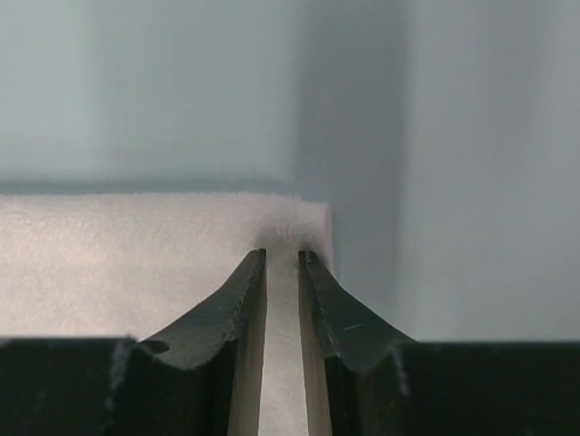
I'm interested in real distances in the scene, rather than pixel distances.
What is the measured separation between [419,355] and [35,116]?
0.160 metres

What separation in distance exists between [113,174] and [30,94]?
0.130 feet

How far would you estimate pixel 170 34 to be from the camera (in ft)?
0.461

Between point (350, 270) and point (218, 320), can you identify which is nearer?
point (218, 320)

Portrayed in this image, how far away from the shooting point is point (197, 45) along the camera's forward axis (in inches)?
5.52

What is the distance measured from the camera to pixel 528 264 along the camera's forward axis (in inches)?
5.68

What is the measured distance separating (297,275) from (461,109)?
0.244ft

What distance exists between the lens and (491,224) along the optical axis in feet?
0.470

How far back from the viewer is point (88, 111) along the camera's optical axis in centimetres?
15.0

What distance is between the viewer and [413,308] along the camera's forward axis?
0.155 m

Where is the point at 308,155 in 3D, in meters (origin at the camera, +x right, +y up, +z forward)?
(0.006, 0.020, 0.145)

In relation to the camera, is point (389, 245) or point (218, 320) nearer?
point (218, 320)

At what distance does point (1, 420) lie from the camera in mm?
33

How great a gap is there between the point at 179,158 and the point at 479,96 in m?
0.096

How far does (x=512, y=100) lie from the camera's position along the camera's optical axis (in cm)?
13.2

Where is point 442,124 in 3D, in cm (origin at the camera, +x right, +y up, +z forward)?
(4.6, 2.9, 13.7)

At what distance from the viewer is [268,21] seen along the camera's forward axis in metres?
0.135

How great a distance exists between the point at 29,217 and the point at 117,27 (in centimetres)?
7.4

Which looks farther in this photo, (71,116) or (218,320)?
(71,116)

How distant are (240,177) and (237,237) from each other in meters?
0.021

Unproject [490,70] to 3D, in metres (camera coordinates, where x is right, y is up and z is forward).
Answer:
(0.059, 0.044, 0.131)
